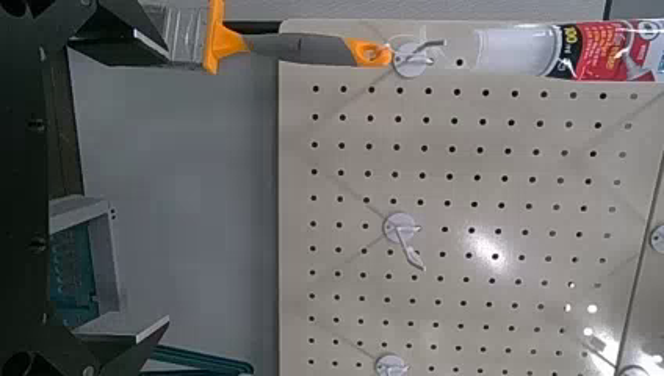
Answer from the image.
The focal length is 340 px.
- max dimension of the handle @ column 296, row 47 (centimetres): 11.4
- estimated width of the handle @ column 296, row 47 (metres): 0.020
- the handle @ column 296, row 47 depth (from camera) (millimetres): 260
